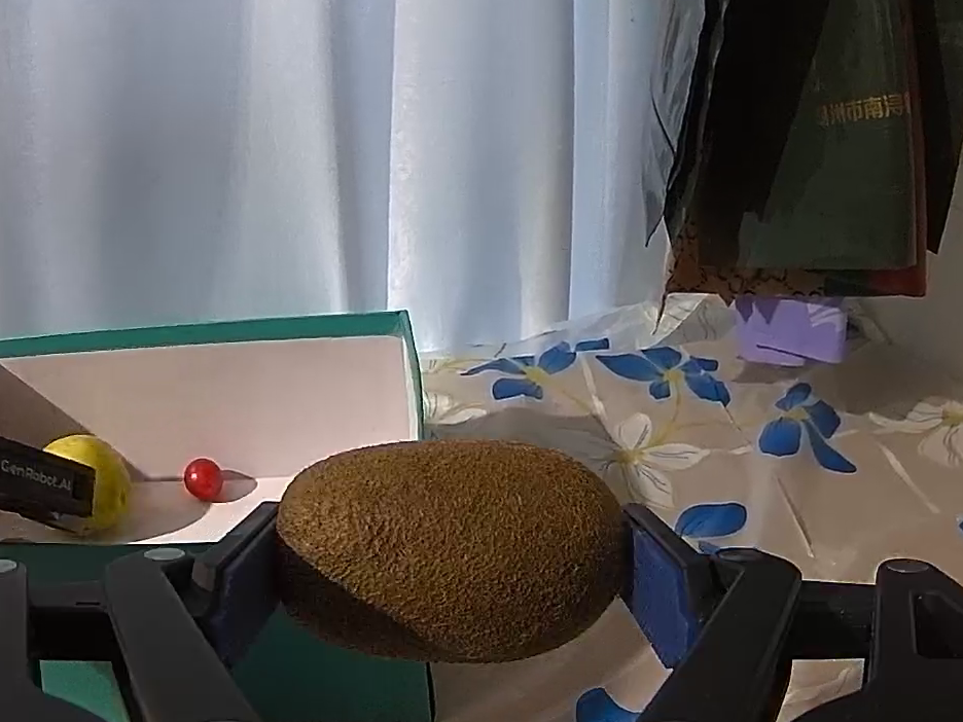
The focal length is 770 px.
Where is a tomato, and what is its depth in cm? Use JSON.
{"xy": [202, 477], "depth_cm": 44.5}
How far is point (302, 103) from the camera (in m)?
0.54
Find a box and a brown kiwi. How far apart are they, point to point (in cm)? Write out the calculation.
Box: at (194, 357), depth ≈ 43.9 cm
Brown kiwi: at (452, 547), depth ≈ 11.5 cm
Gap in the image plane ≈ 15.2 cm
Depth gap = 43.9 − 11.5 = 32.4 cm
Total distance = √(gap in the image plane² + depth gap²) = √(15.2² + 32.4²) = 35.8 cm
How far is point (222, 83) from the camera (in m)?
0.52
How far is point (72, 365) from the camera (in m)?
0.43
